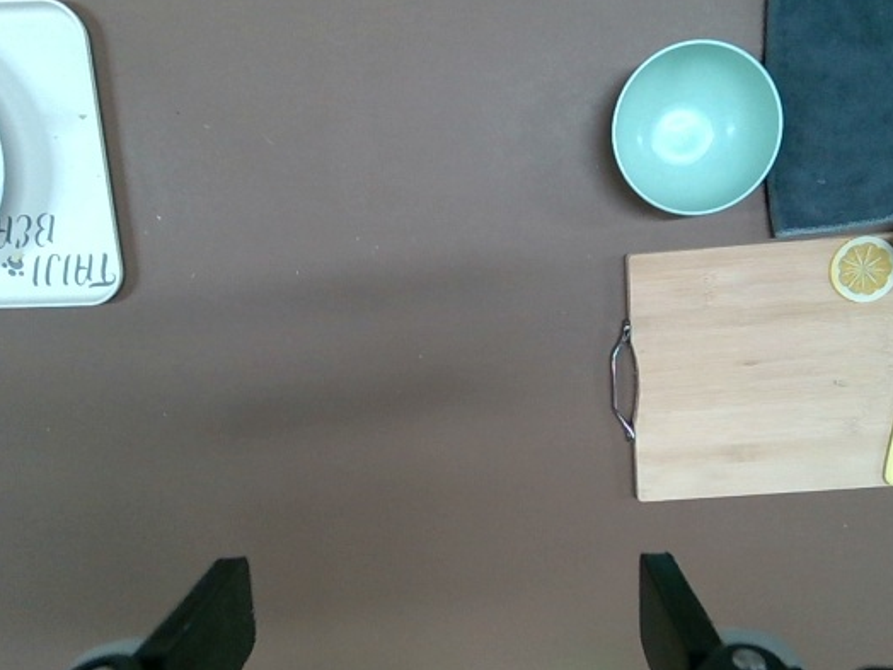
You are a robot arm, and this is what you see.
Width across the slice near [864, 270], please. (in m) Around 0.058 m, I'd say.
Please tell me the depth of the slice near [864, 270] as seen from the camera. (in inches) Estimated at 22.5 in.
